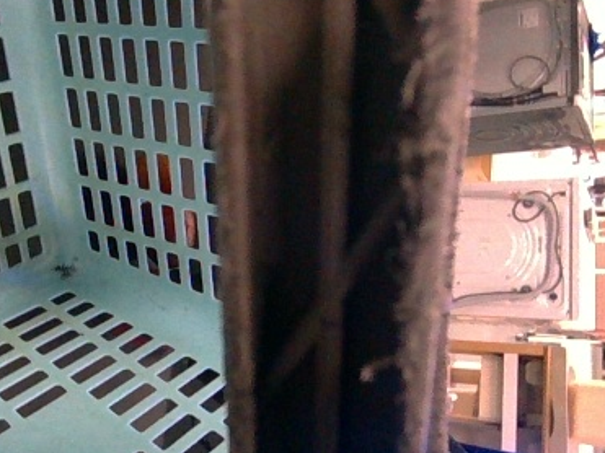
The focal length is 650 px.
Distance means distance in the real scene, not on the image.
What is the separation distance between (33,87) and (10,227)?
3.02 inches

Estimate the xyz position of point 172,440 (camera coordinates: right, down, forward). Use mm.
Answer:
(-56, 93, 276)

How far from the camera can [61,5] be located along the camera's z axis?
30.4 centimetres

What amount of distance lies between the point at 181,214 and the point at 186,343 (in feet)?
0.214

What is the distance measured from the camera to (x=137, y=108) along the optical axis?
0.998 ft

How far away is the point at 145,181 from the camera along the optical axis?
1.047 feet

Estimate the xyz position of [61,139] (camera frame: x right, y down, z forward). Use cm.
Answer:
(-12.7, -4.6, 33.8)

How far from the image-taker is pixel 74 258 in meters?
0.365

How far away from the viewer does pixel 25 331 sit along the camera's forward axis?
1.083 feet

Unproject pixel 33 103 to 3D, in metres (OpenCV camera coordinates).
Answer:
(-0.139, -0.064, 0.330)

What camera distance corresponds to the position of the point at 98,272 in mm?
359

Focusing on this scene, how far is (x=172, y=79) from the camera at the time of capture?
28.7 cm

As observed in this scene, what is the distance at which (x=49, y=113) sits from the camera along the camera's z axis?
1.094 ft

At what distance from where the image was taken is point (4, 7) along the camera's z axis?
30.6 cm
